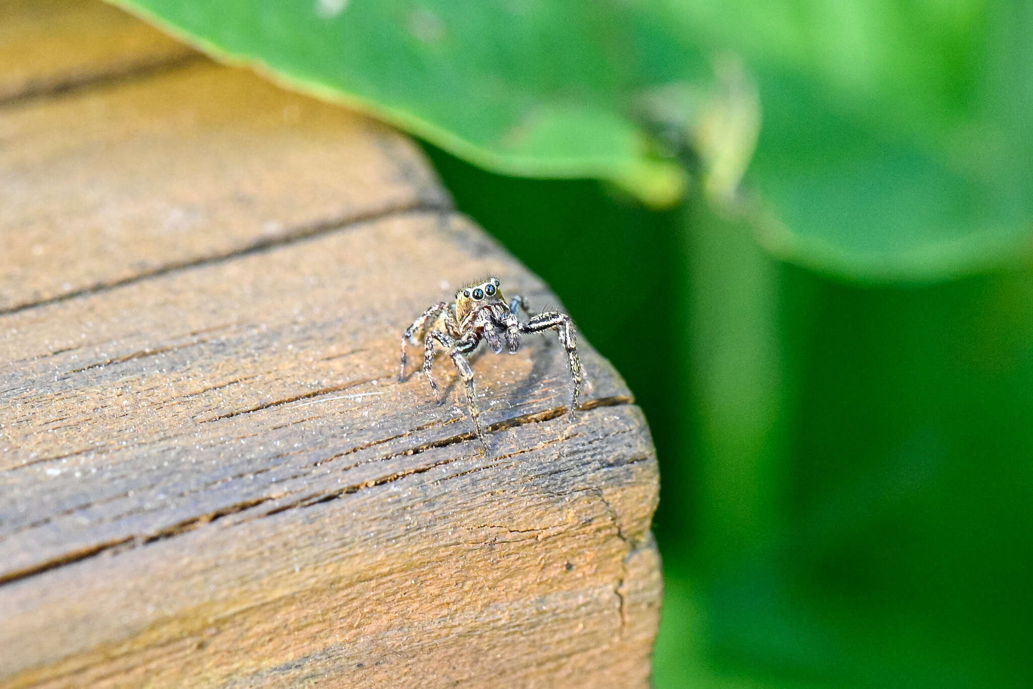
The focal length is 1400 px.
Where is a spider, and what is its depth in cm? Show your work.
Position in the image: (483, 326)
Edge pixels: (403, 334), (574, 338)
Apparent span = √((574 - 403)² + (338 - 334)²) = 171 px
Actual span ≈ 1.3 cm
Distance from the camera = focal length · actual span / apparent span = 1400 · 1.3 / 171 = 10.6 cm
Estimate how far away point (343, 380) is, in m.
0.098
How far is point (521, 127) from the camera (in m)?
0.127
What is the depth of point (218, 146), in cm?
12.8
